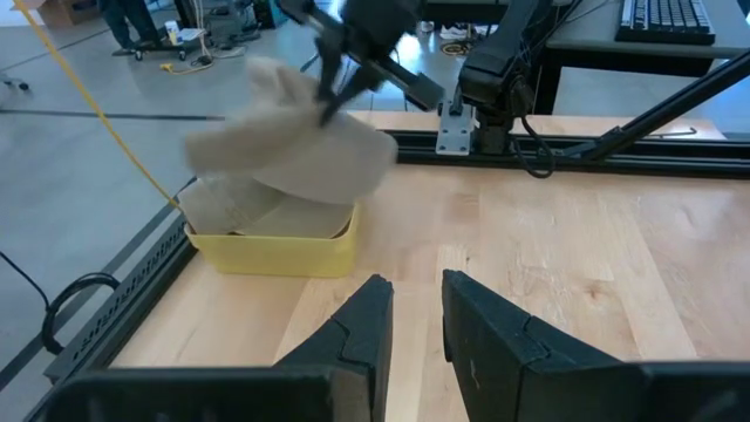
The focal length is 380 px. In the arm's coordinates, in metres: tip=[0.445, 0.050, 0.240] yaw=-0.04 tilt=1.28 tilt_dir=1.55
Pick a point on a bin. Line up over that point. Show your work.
Bin: at (275, 253)
Where the gripper would land: below the picture
Gap right in the picture ≈ -0.134 m
Gap up in the picture ≈ 0.228 m
Picture right, in the arm's axes = (cos(yaw), sin(yaw)) = (cos(-0.04), sin(-0.04)) = (0.999, -0.040)
Picture up, in the arm's axes = (-sin(yaw), cos(yaw)) = (0.040, 0.999)
Move = gap right × picture right + gap up × picture up = -0.134 × (0.999, -0.040) + 0.228 × (0.040, 0.999) = (-0.125, 0.233) m
Goal = tip + move = (0.445, 0.050) + (-0.125, 0.233) = (0.320, 0.283) m
Distance to move = √((-0.125)² + 0.233²) = 0.264 m
Lined up before moving (within 0.02 m)? 0.264 ≥ 0.02, so no
